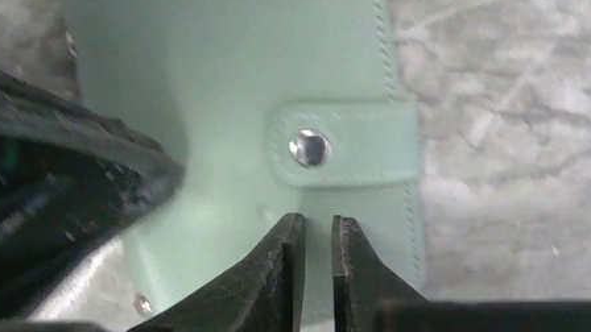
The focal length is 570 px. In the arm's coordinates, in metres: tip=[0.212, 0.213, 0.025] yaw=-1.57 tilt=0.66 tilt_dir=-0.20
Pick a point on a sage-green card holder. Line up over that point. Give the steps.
Sage-green card holder: at (230, 32)
Going straight down, the gripper lands at: (311, 211)
Gap right in the image ≈ -0.021 m
Gap up in the image ≈ 0.050 m
Image right, in the arm's axes = (cos(yaw), sin(yaw)) = (cos(-1.57), sin(-1.57)) = (0.001, -1.000)
Image up, in the arm's axes = (-sin(yaw), cos(yaw)) = (1.000, 0.001)
Move = gap right × image right + gap up × image up = -0.021 × (0.001, -1.000) + 0.050 × (1.000, 0.001) = (0.050, 0.021) m
Goal = tip + move = (0.212, 0.213) + (0.050, 0.021) = (0.262, 0.234) m
Length of the move = √(0.050² + 0.021²) = 0.054 m
Already lined up (within 0.02 m)? 0.054 ≥ 0.02, so no
